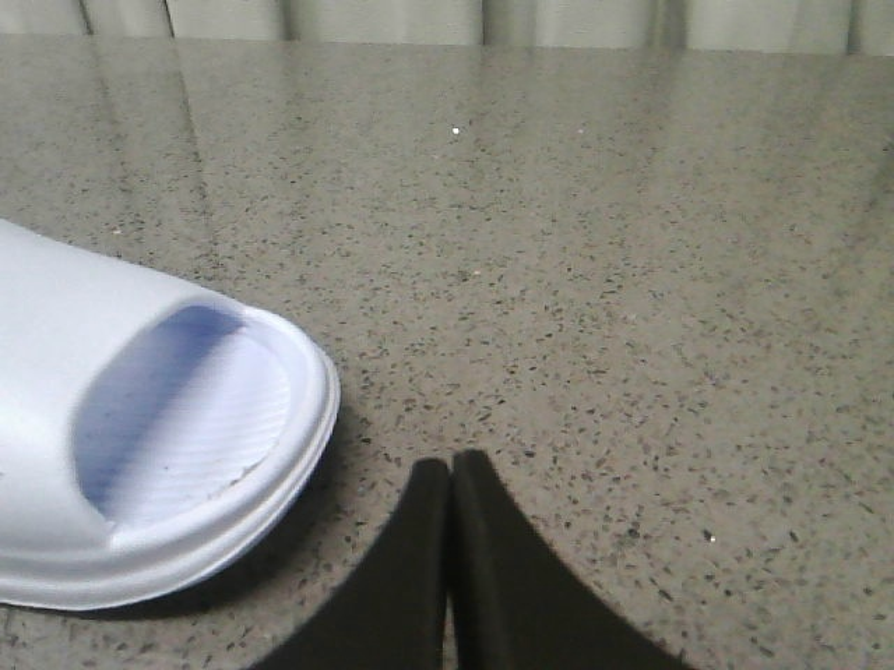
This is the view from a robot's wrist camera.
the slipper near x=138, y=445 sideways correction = 7.3 cm left.
